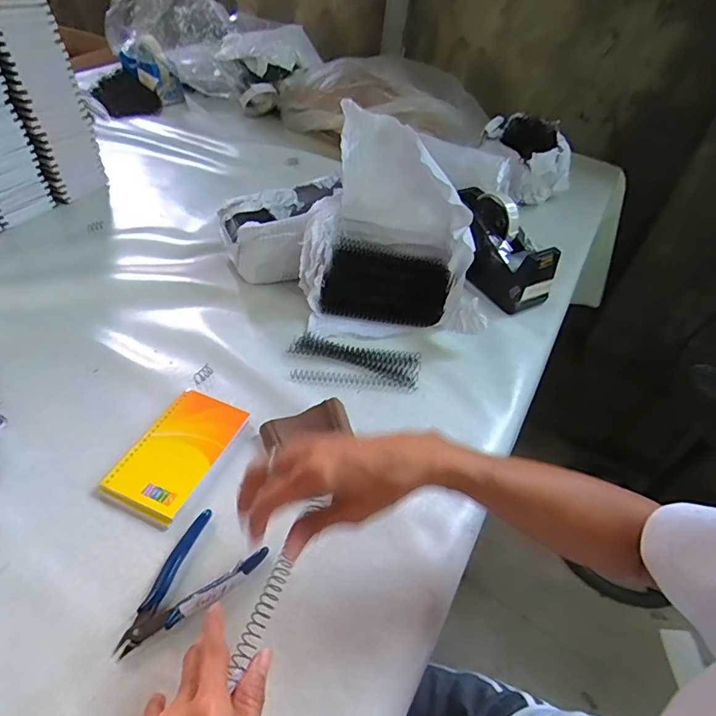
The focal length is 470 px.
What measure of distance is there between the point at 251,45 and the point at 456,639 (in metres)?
1.42

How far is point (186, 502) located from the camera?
436 millimetres

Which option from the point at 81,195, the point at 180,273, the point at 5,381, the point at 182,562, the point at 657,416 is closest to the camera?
the point at 182,562

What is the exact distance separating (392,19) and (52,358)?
3.968ft

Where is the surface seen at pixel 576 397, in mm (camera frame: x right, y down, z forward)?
(694, 126, 1500)

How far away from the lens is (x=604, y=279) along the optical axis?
55.81 inches

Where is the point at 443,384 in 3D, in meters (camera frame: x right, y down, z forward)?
(0.105, 0.032, 0.579)

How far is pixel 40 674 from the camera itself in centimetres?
34.5

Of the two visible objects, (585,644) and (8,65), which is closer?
(8,65)

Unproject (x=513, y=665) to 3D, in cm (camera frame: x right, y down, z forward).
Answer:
(38.0, 74.9, 115.4)

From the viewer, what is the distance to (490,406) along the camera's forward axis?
1.824ft

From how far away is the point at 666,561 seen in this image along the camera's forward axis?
308 mm

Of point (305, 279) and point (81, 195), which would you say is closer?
point (305, 279)

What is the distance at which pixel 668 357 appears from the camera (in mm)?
1263

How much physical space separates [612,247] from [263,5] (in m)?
1.26

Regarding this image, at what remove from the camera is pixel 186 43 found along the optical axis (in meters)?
1.02

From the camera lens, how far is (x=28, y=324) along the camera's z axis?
0.59 m

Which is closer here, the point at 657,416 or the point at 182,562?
the point at 182,562

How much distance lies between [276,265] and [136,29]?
0.76 m

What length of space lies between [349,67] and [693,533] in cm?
103.2

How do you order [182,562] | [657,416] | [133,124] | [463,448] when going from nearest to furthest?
[463,448] < [182,562] < [133,124] < [657,416]

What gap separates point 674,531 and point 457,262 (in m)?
0.39

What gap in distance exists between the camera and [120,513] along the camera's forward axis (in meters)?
0.43
